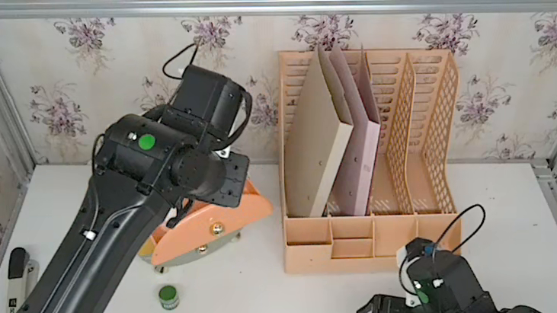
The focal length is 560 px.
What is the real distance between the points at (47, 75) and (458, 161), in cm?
89.6
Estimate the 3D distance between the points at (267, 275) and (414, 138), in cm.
45.5
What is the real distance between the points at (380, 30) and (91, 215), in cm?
76.3
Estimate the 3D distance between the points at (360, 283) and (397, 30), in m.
0.479
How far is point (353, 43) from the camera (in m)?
1.055
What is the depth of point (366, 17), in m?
1.028
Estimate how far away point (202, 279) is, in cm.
102.4
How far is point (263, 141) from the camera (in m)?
1.227
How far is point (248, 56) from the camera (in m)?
1.077
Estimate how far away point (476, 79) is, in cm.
113.0
